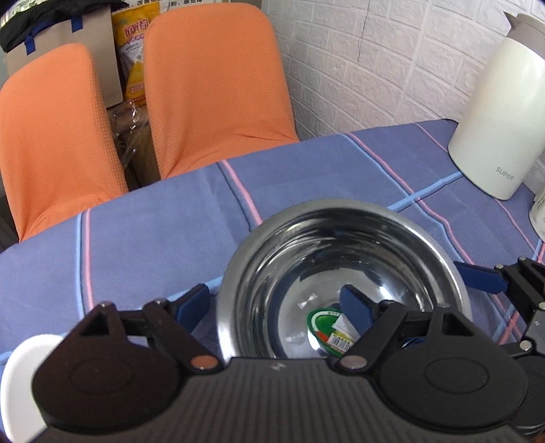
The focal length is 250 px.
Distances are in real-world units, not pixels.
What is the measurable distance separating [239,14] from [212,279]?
0.65 metres

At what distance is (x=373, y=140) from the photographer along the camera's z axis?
0.29 m

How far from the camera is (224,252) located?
0.18 m

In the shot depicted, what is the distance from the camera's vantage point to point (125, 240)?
0.572 ft

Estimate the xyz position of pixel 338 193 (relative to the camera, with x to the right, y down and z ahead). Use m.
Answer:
(0.051, -0.029, 0.223)

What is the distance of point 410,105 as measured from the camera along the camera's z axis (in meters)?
0.45

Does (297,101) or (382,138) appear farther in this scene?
(297,101)

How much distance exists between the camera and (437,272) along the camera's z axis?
0.420 ft

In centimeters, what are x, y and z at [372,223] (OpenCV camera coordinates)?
(5.5, -0.1, 14.7)

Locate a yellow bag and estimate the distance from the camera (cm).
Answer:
(131, 51), 59.5 cm

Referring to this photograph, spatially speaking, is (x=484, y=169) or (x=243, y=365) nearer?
(x=243, y=365)

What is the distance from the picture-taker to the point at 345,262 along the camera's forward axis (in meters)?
0.16

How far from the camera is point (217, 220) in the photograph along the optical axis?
194 millimetres

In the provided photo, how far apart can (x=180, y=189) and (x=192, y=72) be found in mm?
453

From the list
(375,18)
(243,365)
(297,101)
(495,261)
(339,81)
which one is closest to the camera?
(243,365)

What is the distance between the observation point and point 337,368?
0.199 feet

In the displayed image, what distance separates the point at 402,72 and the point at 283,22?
54.2cm

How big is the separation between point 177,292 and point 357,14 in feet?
2.23
